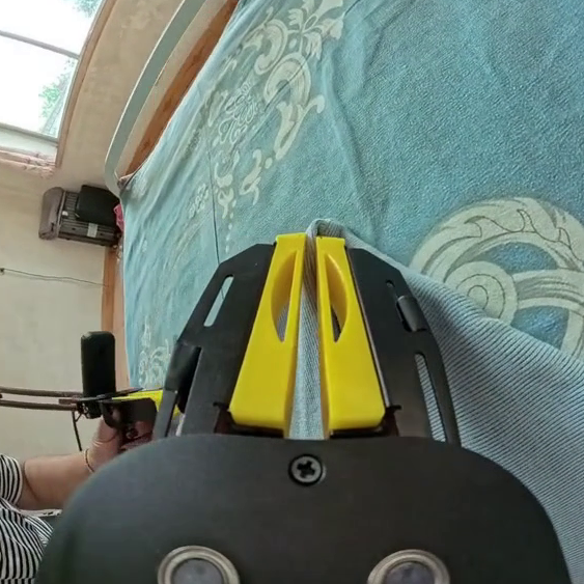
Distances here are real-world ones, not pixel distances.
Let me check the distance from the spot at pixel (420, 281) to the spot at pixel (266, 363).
10.6 centimetres
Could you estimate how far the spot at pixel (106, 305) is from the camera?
358.3 centimetres
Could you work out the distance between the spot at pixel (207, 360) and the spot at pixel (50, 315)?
434.8 centimetres
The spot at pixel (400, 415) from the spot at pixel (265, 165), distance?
27.6 centimetres
